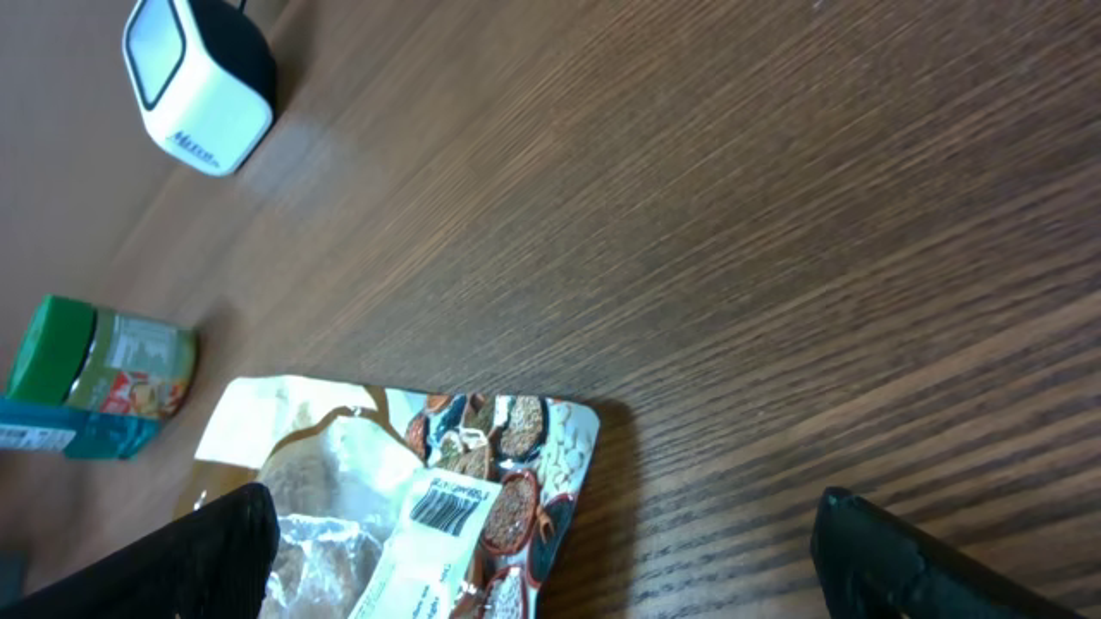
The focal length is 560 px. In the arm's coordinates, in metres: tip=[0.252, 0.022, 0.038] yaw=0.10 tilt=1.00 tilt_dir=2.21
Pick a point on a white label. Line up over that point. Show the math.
White label: at (418, 576)
Going straight down, the gripper lands at: (681, 519)
Error right in the image ≈ -0.066 m
Error up in the image ≈ -0.015 m
Image right, in the arm's axes = (cos(yaw), sin(yaw)) = (cos(0.10), sin(0.10)) = (0.995, 0.100)
Image up, in the arm's axes = (-sin(yaw), cos(yaw)) = (-0.100, 0.995)
Move = error right × image right + error up × image up = -0.066 × (0.995, 0.100) + (-0.015) × (-0.100, 0.995) = (-0.064, -0.022) m
Target = tip + move = (0.252, 0.022) + (-0.064, -0.022) = (0.188, 0.000) m
Distance to move = √((-0.064)² + (-0.022)²) = 0.068 m
Lined up already (within 0.02 m)? 0.068 ≥ 0.02, so no
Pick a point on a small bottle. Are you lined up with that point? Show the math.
Small bottle: at (105, 361)
Going straight down, the gripper lands at: (681, 519)
Error right in the image ≈ -0.343 m
Error up in the image ≈ 0.089 m
Image right, in the arm's axes = (cos(yaw), sin(yaw)) = (cos(0.10), sin(0.10)) = (0.995, 0.100)
Image up, in the arm's axes = (-sin(yaw), cos(yaw)) = (-0.100, 0.995)
Move = error right × image right + error up × image up = -0.343 × (0.995, 0.100) + 0.089 × (-0.100, 0.995) = (-0.350, 0.054) m
Target = tip + move = (0.252, 0.022) + (-0.350, 0.054) = (-0.098, 0.076) m
Distance to move = √((-0.350)² + 0.054²) = 0.354 m
Lined up (within 0.02 m)? 0.354 ≥ 0.02, so no
